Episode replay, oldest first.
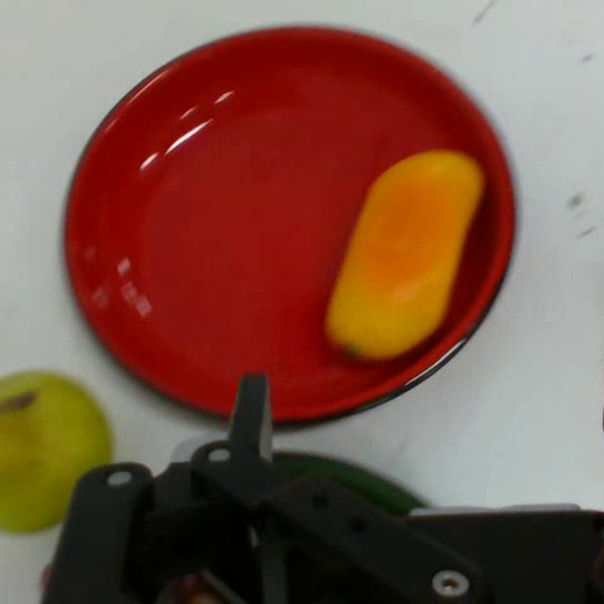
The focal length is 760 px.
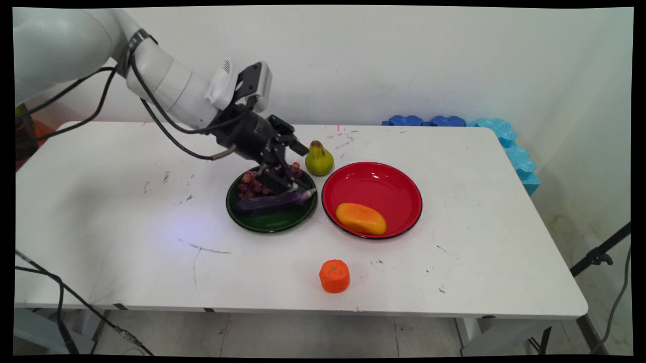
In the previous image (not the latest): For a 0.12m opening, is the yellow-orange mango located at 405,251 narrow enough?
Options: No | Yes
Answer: Yes
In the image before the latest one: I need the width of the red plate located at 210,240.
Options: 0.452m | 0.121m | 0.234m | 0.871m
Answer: 0.234m
